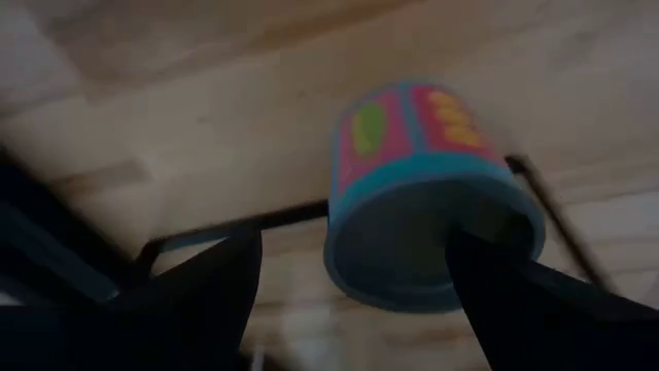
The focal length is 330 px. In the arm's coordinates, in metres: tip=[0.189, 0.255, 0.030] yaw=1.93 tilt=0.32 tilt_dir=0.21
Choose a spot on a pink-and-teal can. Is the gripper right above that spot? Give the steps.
Pink-and-teal can: at (427, 196)
Where the gripper would land: (362, 246)
Gap right in the picture ≈ 0.018 m
Gap up in the picture ≈ 0.021 m
Picture right, in the arm's axes = (cos(yaw), sin(yaw)) = (cos(1.93), sin(1.93)) = (-0.352, 0.936)
Picture up, in the arm's axes = (-sin(yaw), cos(yaw)) = (-0.936, -0.352)
Move = gap right · picture right + gap up · picture up = 0.018 · (-0.352, 0.936) + 0.021 · (-0.936, -0.352) = (-0.026, 0.009) m
New position = tip + move = (0.189, 0.255) + (-0.026, 0.009) = (0.163, 0.264) m
Distance to move = √((-0.026)² + 0.009²) = 0.028 m
Lined up (within 0.02 m)? 0.028 ≥ 0.02, so no
